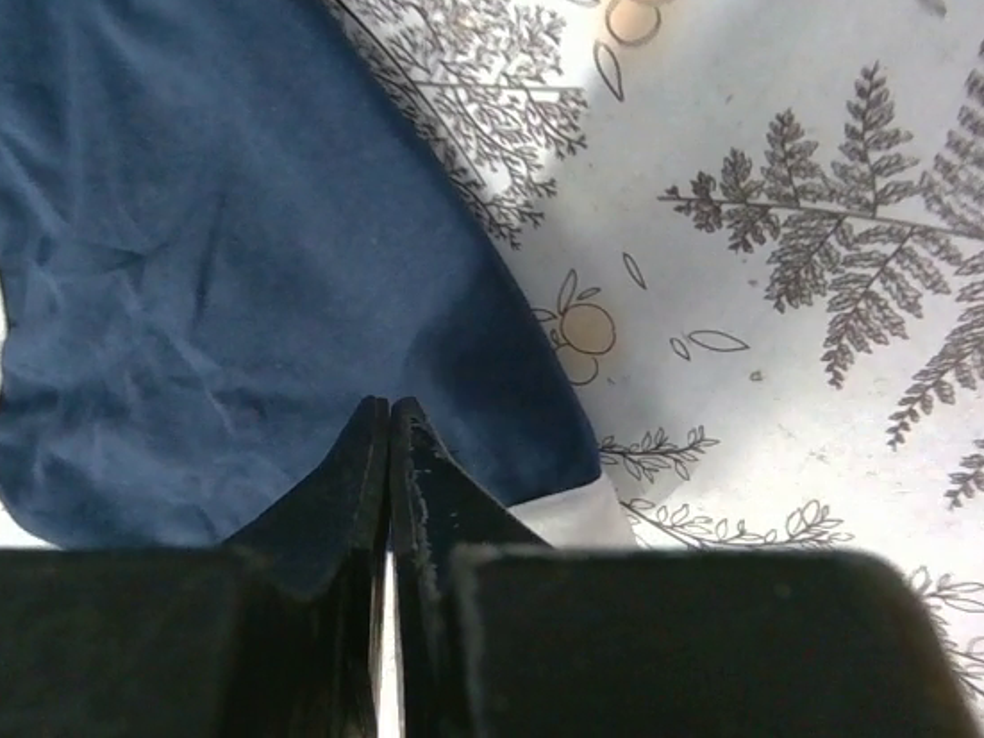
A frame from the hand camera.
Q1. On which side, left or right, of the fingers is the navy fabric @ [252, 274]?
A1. left

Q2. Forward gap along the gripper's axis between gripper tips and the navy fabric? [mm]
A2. 34

